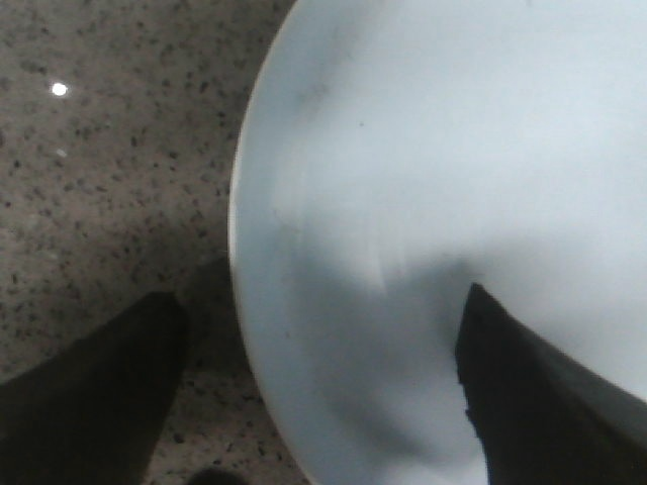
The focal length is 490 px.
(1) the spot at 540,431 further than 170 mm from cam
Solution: No.
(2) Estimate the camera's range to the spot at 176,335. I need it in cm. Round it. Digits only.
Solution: 11
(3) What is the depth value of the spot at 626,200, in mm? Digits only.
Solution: 132
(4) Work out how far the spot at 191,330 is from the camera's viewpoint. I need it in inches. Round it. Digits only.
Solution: 5
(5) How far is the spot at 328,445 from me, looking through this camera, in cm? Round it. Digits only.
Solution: 12
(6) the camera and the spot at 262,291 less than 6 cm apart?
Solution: No.
